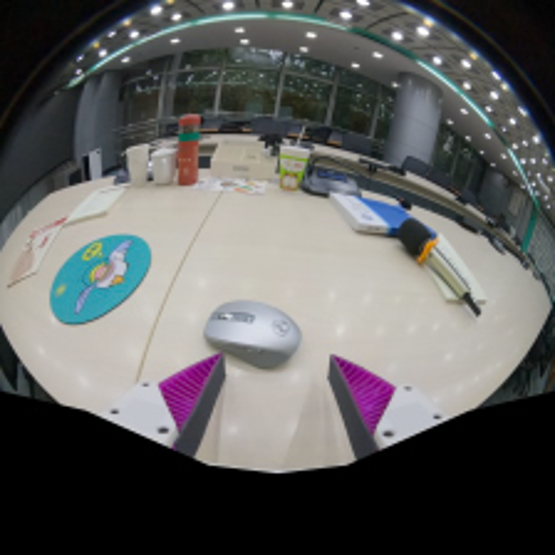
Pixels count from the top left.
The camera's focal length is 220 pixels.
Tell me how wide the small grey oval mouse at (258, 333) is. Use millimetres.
That'd be about 58 millimetres.
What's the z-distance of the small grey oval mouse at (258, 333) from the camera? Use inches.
8 inches from the camera.
